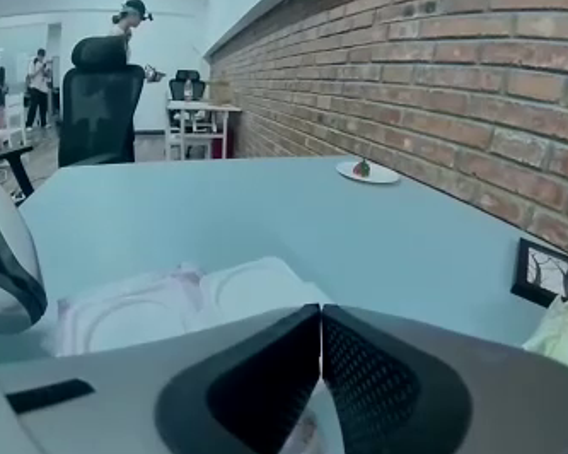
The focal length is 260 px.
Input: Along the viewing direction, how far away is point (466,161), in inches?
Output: 17.5in
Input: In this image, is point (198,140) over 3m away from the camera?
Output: no
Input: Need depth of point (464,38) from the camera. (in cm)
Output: 36.8cm
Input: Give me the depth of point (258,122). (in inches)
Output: 66.5in
